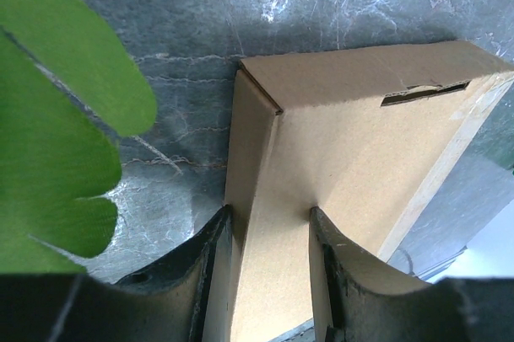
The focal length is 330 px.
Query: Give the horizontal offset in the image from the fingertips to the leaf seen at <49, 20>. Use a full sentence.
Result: Measured left/right from the fingertips, the leaf seen at <49, 20> sits 50 mm left.
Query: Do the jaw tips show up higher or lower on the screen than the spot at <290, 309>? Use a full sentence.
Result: In the camera image, the jaw tips appear higher than the spot at <290, 309>.
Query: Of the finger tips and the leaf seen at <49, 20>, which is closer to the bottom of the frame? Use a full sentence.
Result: The finger tips are closer to the bottom edge than the leaf seen at <49, 20>.
